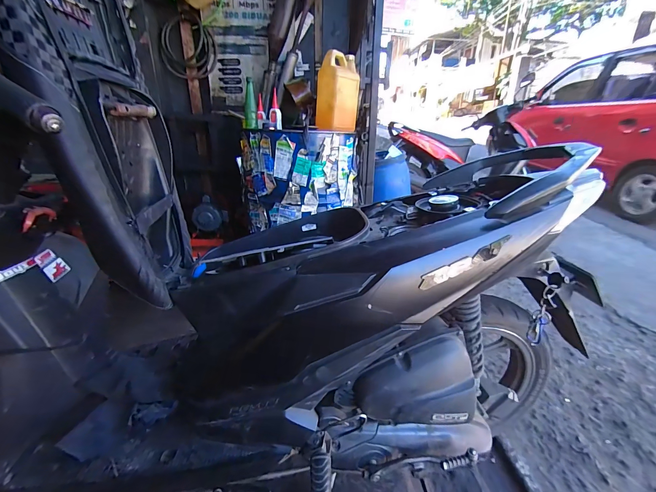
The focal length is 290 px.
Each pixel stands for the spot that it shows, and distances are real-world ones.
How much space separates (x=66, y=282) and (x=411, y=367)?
767mm

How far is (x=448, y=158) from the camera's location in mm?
2374

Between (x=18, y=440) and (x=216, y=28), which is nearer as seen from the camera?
(x=18, y=440)

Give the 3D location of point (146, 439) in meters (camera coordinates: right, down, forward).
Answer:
(-0.345, 0.370, 0.549)

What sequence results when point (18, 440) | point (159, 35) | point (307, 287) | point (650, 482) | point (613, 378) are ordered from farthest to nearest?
point (159, 35)
point (613, 378)
point (650, 482)
point (18, 440)
point (307, 287)

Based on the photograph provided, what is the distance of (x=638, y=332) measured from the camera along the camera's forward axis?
1393 millimetres

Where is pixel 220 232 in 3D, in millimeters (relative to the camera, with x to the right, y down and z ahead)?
(-581, -74, 1557)

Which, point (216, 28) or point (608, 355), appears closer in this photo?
point (608, 355)

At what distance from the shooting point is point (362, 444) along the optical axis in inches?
21.43

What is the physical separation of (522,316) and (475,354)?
0.160 metres

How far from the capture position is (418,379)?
0.505 m

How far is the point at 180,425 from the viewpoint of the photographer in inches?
21.88

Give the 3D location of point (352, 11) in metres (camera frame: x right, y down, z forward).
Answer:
(0.130, -1.235, 1.515)

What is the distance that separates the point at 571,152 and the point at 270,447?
0.750 m

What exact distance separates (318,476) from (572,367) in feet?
4.314

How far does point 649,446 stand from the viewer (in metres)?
0.911

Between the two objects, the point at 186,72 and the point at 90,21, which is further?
the point at 186,72

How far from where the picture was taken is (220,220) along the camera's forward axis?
1533mm

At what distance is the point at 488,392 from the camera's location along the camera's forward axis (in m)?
0.637

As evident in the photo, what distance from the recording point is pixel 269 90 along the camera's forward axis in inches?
60.24

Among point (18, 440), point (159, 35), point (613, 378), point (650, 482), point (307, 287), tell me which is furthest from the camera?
point (159, 35)

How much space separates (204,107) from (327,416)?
5.589 ft

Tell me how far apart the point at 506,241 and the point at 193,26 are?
5.832 ft
